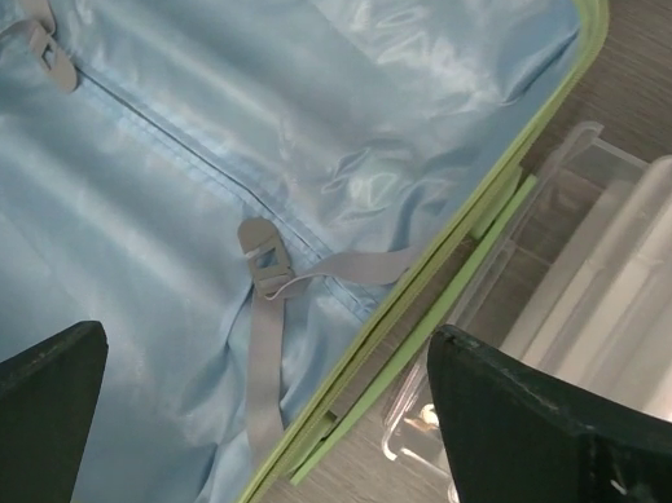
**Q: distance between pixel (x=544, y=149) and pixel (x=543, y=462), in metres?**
About 0.356 m apart.

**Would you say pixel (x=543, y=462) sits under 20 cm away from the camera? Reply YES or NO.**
YES

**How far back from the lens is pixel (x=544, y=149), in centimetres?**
Looks like 41.2 cm.

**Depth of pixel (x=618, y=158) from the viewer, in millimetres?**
That's 409 mm.

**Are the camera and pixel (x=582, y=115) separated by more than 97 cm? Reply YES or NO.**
NO

